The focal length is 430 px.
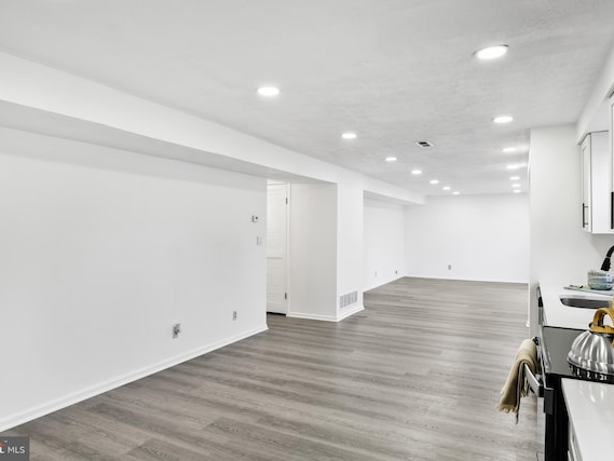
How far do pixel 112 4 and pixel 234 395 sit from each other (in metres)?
2.91

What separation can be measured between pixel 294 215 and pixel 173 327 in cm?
304

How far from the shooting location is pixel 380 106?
3.45 m

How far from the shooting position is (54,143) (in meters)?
3.27

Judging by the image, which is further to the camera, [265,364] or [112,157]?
[265,364]

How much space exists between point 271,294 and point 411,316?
2.31 meters

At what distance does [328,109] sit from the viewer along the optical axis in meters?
3.53

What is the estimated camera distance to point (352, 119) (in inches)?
151

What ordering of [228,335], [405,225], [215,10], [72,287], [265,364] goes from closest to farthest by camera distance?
[215,10] < [72,287] < [265,364] < [228,335] < [405,225]

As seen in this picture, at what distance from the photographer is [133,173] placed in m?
3.92

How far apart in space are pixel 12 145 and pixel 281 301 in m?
4.68

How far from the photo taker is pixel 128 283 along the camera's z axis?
3.90 meters

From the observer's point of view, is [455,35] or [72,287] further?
[72,287]

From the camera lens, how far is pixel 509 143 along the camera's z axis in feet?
15.9

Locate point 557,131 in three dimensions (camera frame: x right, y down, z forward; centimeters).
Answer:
(235, -93, 408)

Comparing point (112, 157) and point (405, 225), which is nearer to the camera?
point (112, 157)

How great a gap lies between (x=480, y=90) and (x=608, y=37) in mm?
896

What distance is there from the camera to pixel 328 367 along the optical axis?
14.2 ft

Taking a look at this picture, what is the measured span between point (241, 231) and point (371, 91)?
284cm

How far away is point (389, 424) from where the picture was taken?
10.0 ft

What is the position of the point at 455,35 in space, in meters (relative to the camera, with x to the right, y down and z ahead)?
(0.76, -0.99, 2.20)

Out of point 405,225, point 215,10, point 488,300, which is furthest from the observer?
point 405,225

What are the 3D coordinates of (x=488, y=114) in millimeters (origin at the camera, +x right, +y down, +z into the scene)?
(1547, -986, 3696)
